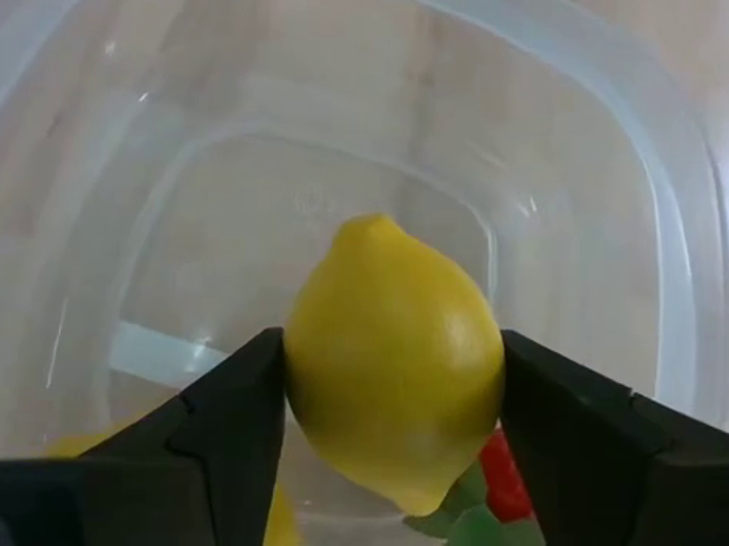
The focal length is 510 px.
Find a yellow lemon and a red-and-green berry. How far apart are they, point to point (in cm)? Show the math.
Yellow lemon: at (394, 382), depth ≈ 8.9 cm
Red-and-green berry: at (497, 484), depth ≈ 11.7 cm
Offset in the image plane ≈ 4.0 cm
Depth offset = 11.7 - 8.9 = 2.8 cm
Straight-line distance = √(offset in the image plane² + depth offset²) = √(4.0² + 2.8²) = 4.9 cm
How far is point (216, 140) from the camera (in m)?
0.152
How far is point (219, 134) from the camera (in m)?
0.152
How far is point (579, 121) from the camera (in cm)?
18.0
